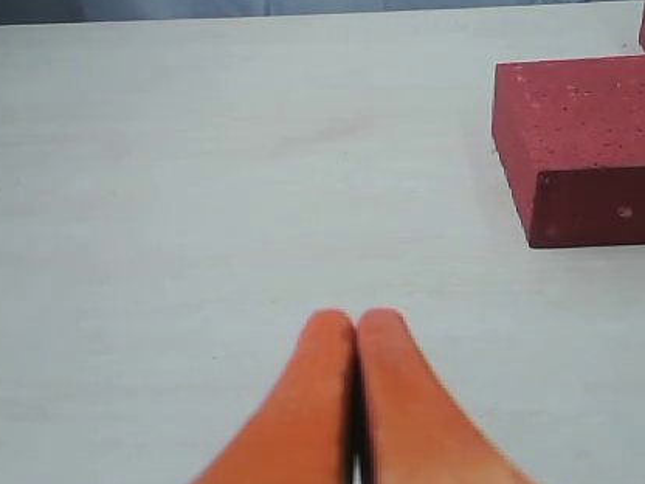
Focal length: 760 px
In this image, the depth of point (x=13, y=379) is roughly 35.7cm.
Measured from the camera, point (x=19, y=65) is 62.3cm away.
The distance from the camera to point (x=129, y=174) is 48.4cm.
Of point (x=282, y=338) and point (x=247, y=222), the one nearer the lens is point (x=282, y=338).
From the lens, point (x=631, y=292) is about 36.9cm away.
The range from the camera to point (x=558, y=286) is 37.5cm.
From point (x=129, y=174) to point (x=13, y=379) it is 16.5cm.
